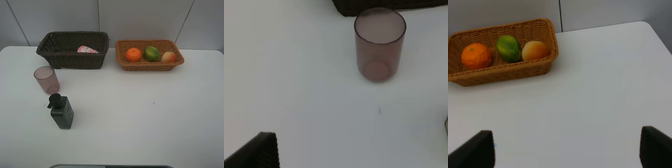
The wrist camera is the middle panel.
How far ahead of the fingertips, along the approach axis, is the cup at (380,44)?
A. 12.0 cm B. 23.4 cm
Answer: B
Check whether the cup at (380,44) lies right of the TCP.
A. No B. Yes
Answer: B
